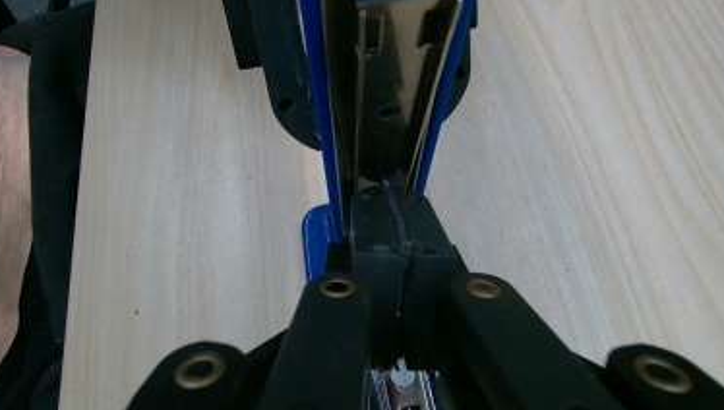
Depth order question: does the spot at pixel (242, 142) come after the open staple channel at pixel (405, 395) going away from the camera? Answer yes or no.
Answer:
yes
For this image, is the spot at pixel (388, 130) less than 2 inches away from the camera? Answer yes or no.
Answer:
no
How far off is the spot at pixel (177, 234) from whoever took this picture? (Unit: inches) Digits only.
Answer:
6.8
Work out how far the spot at pixel (668, 165) is from the camera's viewpoint. (Unit: inches) Digits only.
Answer:
7.4
From where this photo was taken, how far away is the spot at pixel (682, 312)? (Unit: inches) Digits only.
Answer:
6.6
What's the spatial distance between the open staple channel at pixel (405, 395) and the spot at pixel (525, 198)? (Unit: inches) Digits only.
Answer:
4.7
So how far is the spot at pixel (241, 167) from the spot at pixel (668, 165)? (Unit: inches) Digits only.
Answer:
7.4
What's the depth to the spot at pixel (525, 198)? (Unit: inches) Digits only.
Answer:
7.2
